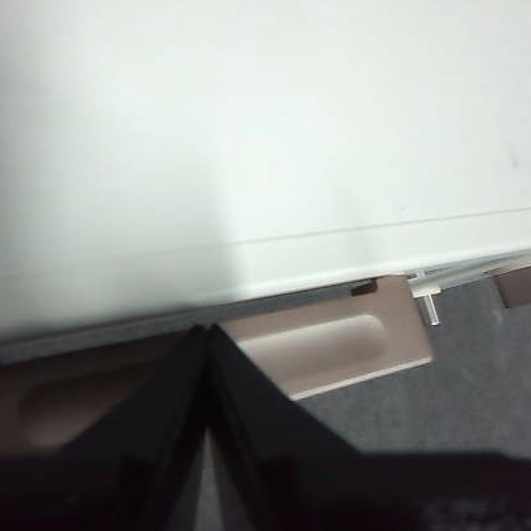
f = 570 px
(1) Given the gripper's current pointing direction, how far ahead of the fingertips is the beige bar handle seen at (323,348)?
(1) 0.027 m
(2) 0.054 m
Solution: 1
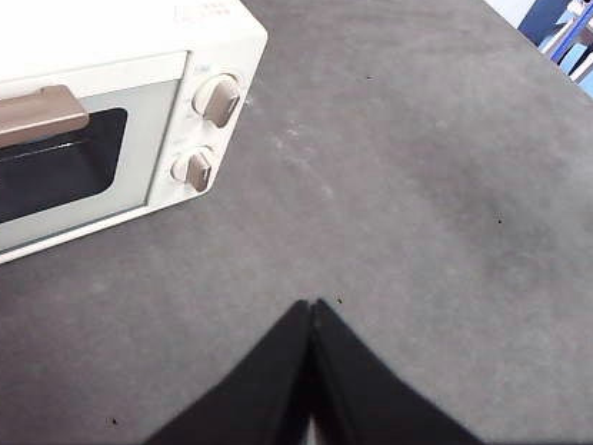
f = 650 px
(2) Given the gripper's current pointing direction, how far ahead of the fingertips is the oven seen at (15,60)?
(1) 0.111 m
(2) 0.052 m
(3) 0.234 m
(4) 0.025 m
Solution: 3
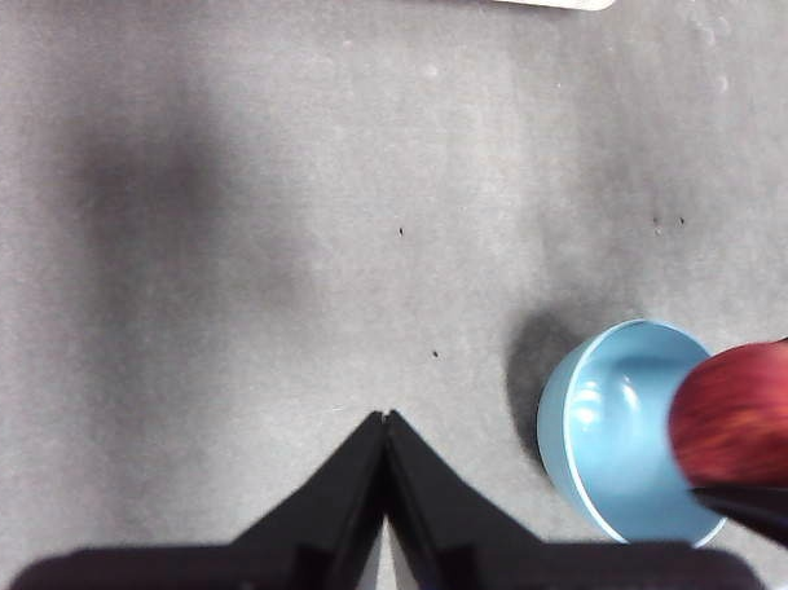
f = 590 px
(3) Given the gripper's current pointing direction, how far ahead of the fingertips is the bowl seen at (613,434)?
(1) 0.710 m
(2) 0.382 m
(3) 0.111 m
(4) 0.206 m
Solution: 4
